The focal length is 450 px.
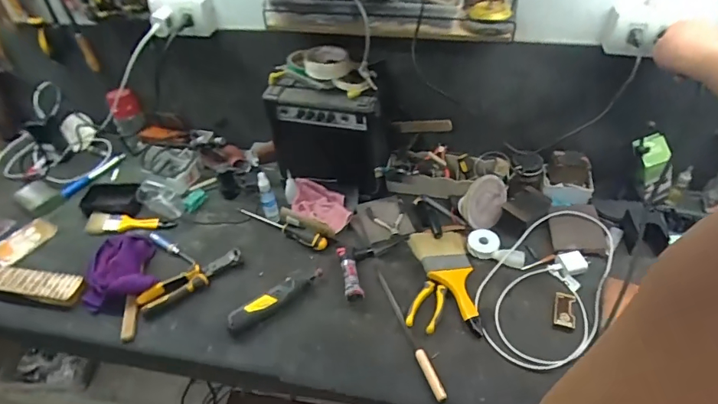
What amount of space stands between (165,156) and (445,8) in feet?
2.484

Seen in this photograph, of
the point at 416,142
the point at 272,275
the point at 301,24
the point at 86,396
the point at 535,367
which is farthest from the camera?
the point at 86,396

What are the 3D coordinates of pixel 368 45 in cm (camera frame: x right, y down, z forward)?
(1.8, -29.5, 85.3)

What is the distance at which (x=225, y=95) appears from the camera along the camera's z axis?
1053 mm

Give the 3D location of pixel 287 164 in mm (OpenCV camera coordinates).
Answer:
(-171, -89, 1081)

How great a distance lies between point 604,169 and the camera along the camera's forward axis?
98.6cm

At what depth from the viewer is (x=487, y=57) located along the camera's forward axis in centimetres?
87.3

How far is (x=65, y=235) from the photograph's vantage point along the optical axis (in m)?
1.025

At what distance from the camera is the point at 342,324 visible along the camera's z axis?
84.3 centimetres

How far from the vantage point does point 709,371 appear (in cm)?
21.6

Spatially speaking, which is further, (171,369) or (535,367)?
(171,369)

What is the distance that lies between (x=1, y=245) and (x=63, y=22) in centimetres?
51.4

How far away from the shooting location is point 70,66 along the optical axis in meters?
1.089

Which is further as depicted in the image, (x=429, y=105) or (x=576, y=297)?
(x=429, y=105)

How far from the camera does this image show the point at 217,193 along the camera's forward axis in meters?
1.090

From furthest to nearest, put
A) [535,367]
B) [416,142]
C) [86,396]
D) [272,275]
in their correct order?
[86,396]
[416,142]
[272,275]
[535,367]

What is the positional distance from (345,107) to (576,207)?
0.545 m

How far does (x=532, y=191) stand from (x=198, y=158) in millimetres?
777

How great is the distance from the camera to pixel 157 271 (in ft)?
2.943

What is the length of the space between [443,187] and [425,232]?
0.527 ft

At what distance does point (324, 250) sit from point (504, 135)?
0.459m

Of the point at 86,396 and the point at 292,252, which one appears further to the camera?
the point at 86,396

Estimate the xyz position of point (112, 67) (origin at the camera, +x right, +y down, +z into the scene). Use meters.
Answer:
(-0.579, -0.316, 1.065)
